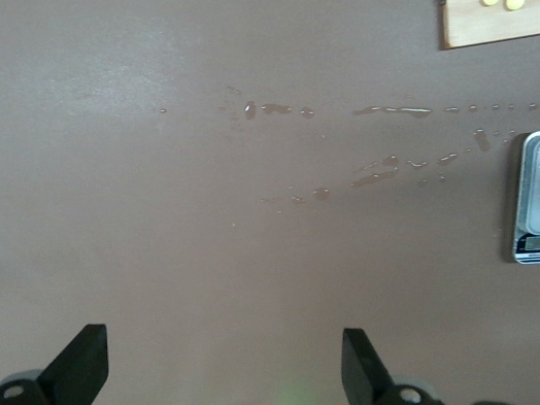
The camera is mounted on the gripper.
Which is farther from the spot the photo was taken from, point (295, 381) or point (294, 153)?
=> Point (295, 381).
what is distance of point (228, 338) to the camera
=> Approx. 26.2 inches.
what depth is point (102, 32) at
=> Approx. 21.2 inches.
distance from point (295, 381) to point (228, 338)?
=> Approx. 5.6 inches.
What distance is point (218, 4) from the camera at?
=> Approx. 21.2 inches.
Report the depth value at point (334, 135).
=> Approx. 23.2 inches.
